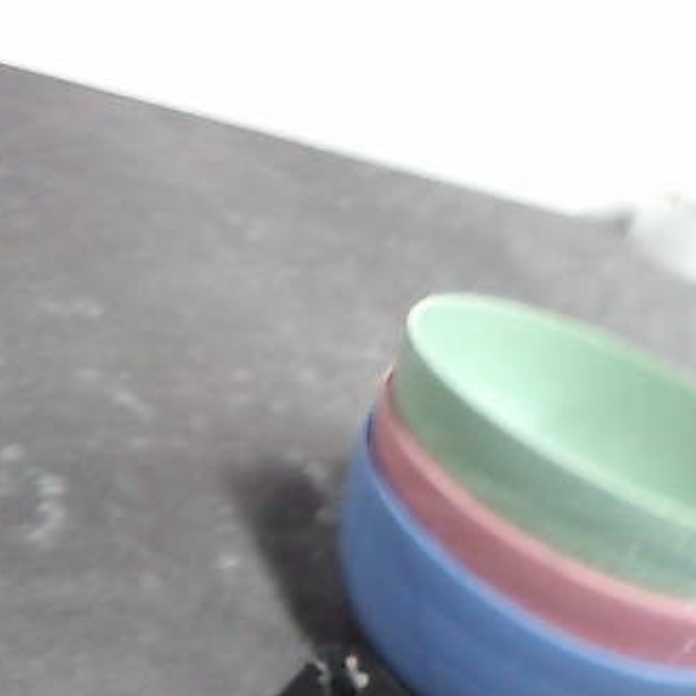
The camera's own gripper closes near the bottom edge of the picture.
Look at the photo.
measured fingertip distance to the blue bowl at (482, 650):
15.2 cm
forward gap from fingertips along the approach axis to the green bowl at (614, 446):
24.5 cm
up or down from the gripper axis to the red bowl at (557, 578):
down
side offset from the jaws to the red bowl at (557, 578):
right by 5.6 cm
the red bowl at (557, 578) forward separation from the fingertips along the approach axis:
11.1 cm
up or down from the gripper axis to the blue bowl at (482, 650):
down
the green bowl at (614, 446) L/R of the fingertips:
right
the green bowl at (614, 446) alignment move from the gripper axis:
right by 10.7 cm, down by 4.7 cm
